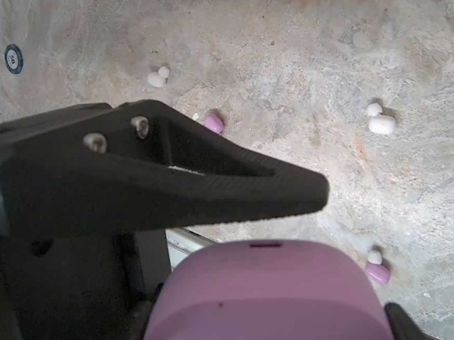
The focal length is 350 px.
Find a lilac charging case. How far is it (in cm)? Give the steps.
Position in the image: (269, 331)
Edge pixels: (147, 325), (389, 325)
Span in the image = 389 - 147 = 242 px
True span ≈ 5.4 cm
Distance from the camera = focal length × true span / span in the image = 350 × 5.4 / 242 = 7.8 cm
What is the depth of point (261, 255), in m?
0.088
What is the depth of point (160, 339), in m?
0.077
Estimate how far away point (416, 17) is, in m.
0.272
